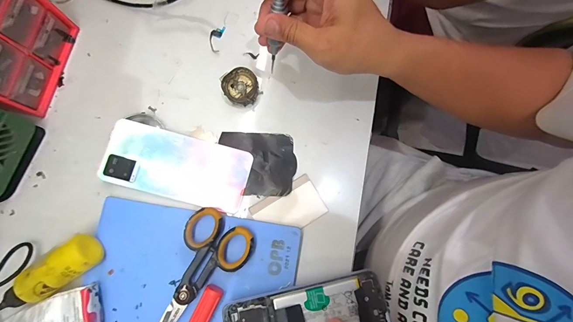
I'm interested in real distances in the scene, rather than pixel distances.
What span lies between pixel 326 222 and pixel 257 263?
3.46 inches

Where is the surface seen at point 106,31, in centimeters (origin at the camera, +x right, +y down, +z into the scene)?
(-23.1, -16.6, 37.7)

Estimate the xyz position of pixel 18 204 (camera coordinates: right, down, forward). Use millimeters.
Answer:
(-308, 50, 338)

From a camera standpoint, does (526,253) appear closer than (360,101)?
Yes

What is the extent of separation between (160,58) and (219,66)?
0.075 m

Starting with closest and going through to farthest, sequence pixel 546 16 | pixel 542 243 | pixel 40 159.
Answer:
1. pixel 542 243
2. pixel 40 159
3. pixel 546 16

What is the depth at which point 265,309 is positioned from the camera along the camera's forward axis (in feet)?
0.954

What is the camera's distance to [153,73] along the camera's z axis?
368mm

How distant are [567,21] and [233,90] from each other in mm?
541

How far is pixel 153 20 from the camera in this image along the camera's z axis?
381 mm

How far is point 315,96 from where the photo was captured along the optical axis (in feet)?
1.187

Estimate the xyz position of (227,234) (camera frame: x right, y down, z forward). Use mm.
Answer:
(-62, 78, 310)

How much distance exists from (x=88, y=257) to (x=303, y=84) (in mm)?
299

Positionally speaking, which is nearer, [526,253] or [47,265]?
[526,253]

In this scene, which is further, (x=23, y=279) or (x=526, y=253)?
(x=23, y=279)

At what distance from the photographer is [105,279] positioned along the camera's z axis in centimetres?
31.4

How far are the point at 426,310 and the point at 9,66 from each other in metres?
0.513

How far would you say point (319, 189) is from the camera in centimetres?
34.0

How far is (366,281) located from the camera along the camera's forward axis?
12.11 inches

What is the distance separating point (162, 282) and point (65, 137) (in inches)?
8.28

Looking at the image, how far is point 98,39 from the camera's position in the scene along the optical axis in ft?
1.232

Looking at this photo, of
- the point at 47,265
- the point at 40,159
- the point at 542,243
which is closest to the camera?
the point at 542,243

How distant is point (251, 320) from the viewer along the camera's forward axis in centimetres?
28.7
